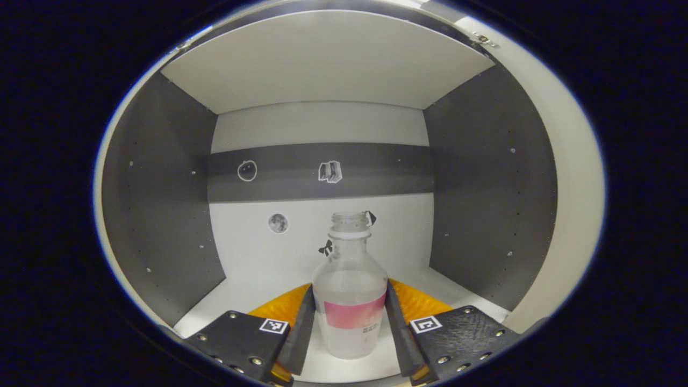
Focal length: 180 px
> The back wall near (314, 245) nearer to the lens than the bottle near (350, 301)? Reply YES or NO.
NO
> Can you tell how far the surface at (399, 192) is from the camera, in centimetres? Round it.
Depth: 35 centimetres.
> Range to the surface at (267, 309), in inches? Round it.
About 4 inches from the camera.
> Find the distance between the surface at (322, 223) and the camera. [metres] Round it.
It's roughly 0.32 metres from the lens.
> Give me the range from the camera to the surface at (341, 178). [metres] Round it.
Depth: 0.33 metres.
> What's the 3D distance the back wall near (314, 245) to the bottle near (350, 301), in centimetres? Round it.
Roughly 22 centimetres in a straight line.
